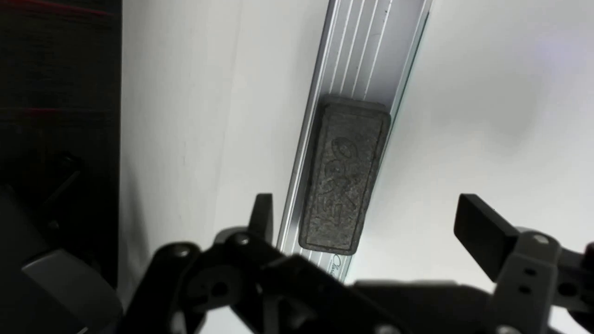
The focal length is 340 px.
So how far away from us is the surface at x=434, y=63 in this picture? The depth is 24.5 cm.
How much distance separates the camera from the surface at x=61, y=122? The camera is 106.7 cm from the surface at x=61, y=122.
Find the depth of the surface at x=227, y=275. Depth: 11.3 cm.
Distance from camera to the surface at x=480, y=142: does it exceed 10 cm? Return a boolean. true
